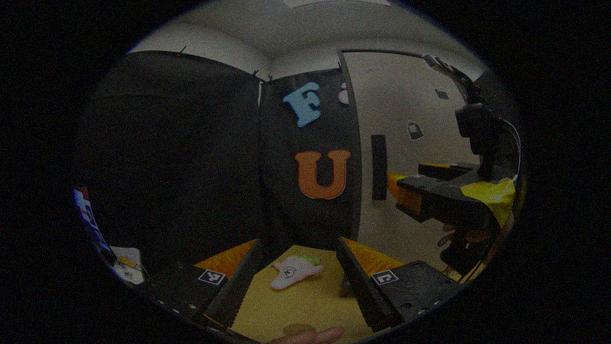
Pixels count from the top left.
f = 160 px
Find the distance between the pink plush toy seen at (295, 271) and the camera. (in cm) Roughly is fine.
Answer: 46 cm
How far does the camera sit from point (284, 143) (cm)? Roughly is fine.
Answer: 91 cm
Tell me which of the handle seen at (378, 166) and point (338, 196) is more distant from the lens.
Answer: point (338, 196)
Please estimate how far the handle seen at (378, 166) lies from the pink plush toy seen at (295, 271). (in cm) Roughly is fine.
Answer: 50 cm
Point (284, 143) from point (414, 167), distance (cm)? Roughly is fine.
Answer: 77 cm
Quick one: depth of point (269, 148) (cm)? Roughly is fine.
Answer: 91 cm
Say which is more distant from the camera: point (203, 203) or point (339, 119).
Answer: point (339, 119)
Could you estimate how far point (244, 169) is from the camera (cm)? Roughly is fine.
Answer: 78 cm
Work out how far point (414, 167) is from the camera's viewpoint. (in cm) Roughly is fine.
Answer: 25 cm
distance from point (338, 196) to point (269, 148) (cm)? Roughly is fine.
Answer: 52 cm
